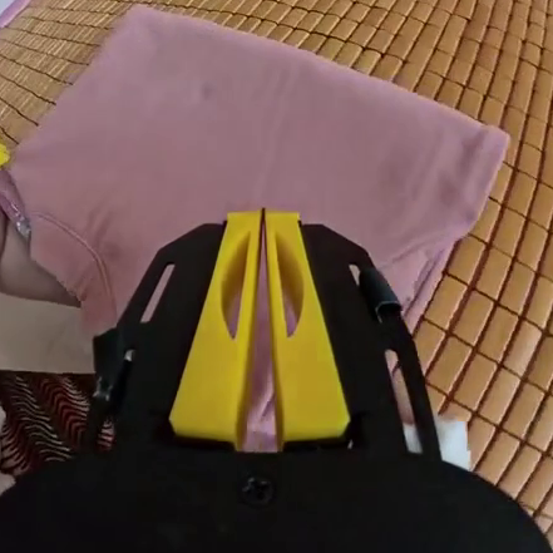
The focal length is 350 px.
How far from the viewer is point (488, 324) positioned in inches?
8.56

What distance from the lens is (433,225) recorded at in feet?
0.658

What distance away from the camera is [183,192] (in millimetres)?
259

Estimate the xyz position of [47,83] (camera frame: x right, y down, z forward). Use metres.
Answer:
(-0.329, -0.263, 0.382)

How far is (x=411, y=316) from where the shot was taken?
222mm

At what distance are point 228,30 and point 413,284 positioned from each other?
0.280 m

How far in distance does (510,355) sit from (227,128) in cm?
26.8

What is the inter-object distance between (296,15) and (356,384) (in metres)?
0.396

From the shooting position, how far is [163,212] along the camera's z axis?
0.848ft

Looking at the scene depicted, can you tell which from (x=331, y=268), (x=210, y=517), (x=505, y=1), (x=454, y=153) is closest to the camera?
(x=210, y=517)

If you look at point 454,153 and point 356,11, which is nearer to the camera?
point 454,153

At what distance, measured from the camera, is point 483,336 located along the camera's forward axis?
21.6cm

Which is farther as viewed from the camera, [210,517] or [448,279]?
[448,279]

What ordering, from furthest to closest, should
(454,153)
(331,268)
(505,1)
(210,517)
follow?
1. (505,1)
2. (454,153)
3. (331,268)
4. (210,517)

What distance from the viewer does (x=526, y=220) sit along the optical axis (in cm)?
22.7

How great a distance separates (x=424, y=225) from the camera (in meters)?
0.203

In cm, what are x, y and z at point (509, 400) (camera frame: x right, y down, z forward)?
(15.4, 8.8, 20.2)

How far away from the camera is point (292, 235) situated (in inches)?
4.18

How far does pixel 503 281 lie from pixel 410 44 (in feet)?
0.781

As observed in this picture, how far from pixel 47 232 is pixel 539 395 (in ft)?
1.355

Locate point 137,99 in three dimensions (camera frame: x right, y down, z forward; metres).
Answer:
(-0.132, -0.164, 0.287)

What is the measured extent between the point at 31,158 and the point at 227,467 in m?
0.377

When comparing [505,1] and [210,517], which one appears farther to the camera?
[505,1]
